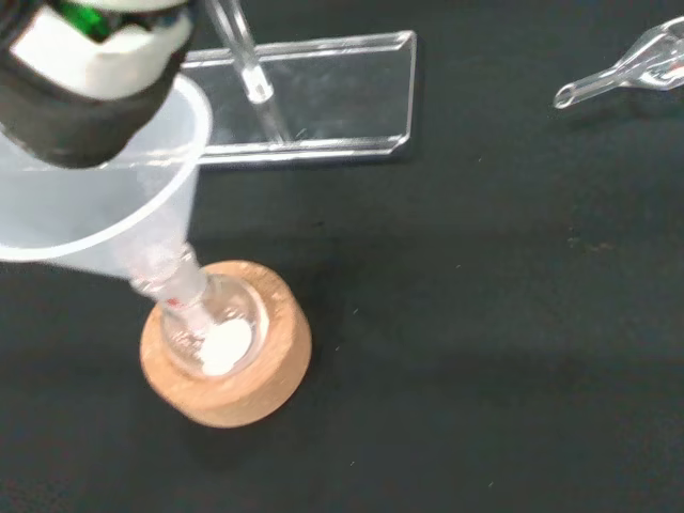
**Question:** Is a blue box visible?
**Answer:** No.

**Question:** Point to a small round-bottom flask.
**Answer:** (205, 326)

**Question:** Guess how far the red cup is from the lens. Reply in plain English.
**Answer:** I can't spot any red cup.

